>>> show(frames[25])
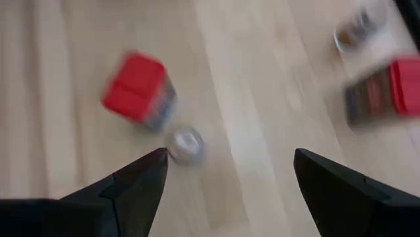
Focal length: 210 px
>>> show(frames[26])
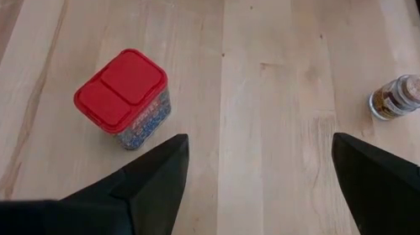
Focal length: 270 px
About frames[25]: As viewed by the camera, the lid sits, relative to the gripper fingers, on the right.
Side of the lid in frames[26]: left.
